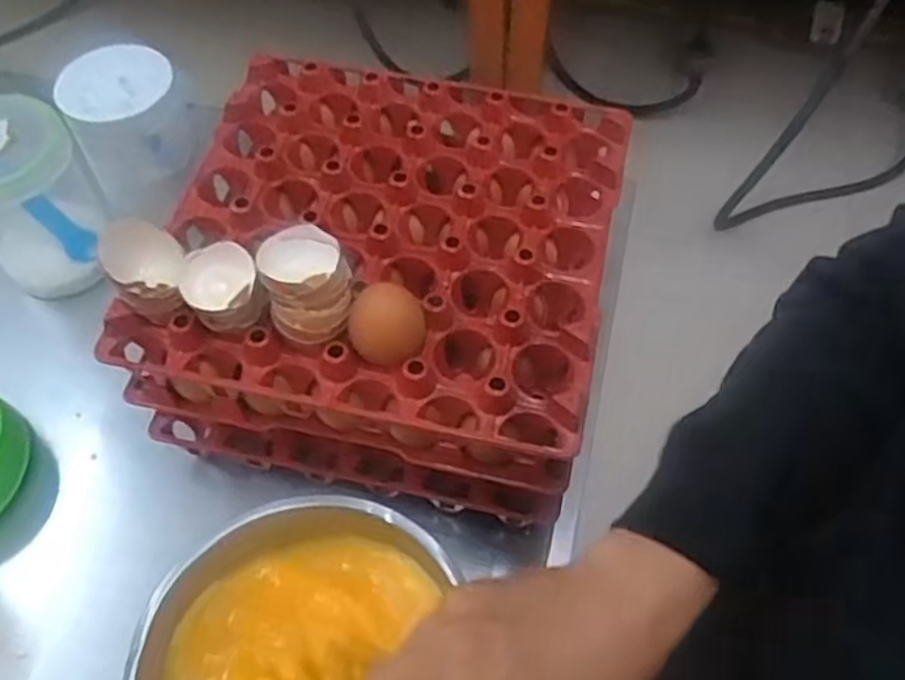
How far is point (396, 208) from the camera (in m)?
0.503
